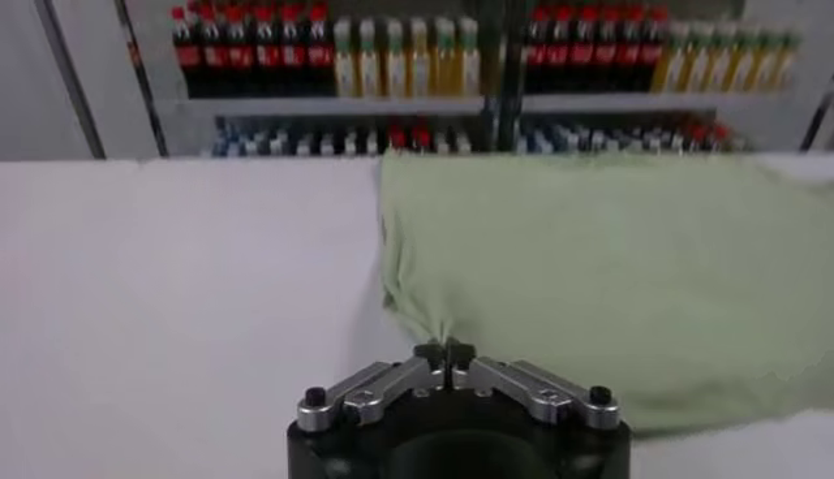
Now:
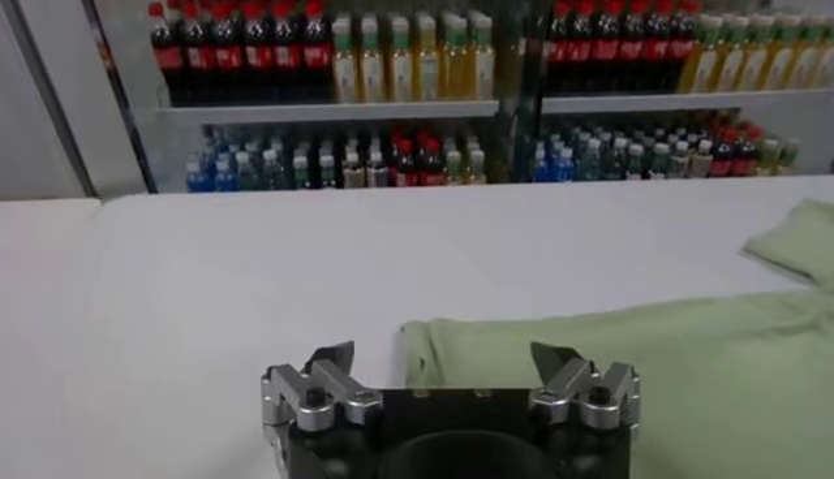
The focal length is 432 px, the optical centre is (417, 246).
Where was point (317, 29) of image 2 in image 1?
[320, 31]
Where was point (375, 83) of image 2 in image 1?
[372, 81]
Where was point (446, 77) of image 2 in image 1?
[436, 76]
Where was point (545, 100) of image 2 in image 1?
[525, 98]
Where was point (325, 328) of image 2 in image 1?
[308, 242]
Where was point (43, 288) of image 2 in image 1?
[102, 215]
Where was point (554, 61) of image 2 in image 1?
[534, 63]
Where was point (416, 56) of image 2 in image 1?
[409, 57]
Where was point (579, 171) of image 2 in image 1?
hidden
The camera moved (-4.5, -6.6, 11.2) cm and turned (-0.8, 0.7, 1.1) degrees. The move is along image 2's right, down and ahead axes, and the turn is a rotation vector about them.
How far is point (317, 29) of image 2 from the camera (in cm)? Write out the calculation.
Same point in image 1: (320, 31)
Lens distortion: small
Corrected for the turn = (320, 31) rotated by (0.8, -0.7, -1.1) degrees = (310, 25)
Disparity in x = 310 - 317 = -7 px, too small to triangulate
Estimated depth ≈ 105.2 cm
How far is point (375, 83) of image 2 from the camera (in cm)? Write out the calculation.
Same point in image 1: (372, 81)
Lens distortion: small
Corrected for the turn = (372, 81) rotated by (0.8, -0.7, -1.1) degrees = (363, 75)
Disparity in x = 363 - 375 = -12 px
Pixels from centre = 363 - 417 = -54 px
Depth = (focal length × move right - pixels from centre × move ahead) / disparity = (432 × (-4.5) - (-54) × 11.2) / (-12) = (-1944 - (-604.8)) / (-12) = -1339.2 / (-12) = 111.6 cm
